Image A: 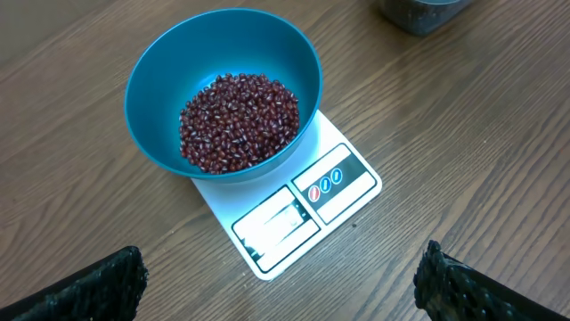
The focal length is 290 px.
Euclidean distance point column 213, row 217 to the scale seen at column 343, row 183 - 14 cm
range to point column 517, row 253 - 27 cm
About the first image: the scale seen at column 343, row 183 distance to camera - 29 cm
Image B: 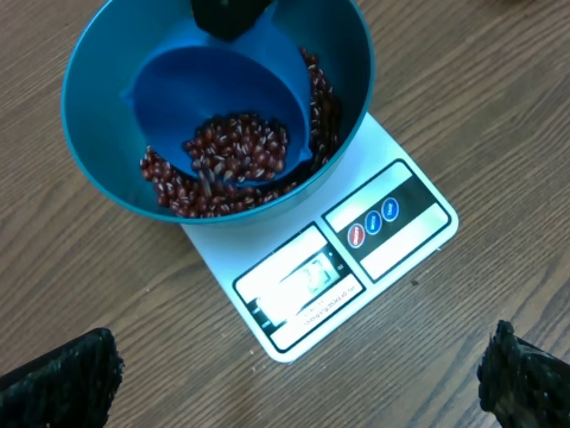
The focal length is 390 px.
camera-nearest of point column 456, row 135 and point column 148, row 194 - point column 148, row 194
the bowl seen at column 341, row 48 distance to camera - 23 cm
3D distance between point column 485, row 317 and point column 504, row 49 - 21 cm
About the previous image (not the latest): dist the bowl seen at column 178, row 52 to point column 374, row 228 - 26 cm
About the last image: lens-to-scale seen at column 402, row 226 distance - 25 cm
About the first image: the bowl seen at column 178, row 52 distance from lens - 28 cm
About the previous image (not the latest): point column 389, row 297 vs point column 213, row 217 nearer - point column 389, row 297
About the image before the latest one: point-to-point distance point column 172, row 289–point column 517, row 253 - 33 cm
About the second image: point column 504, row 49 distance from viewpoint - 30 cm
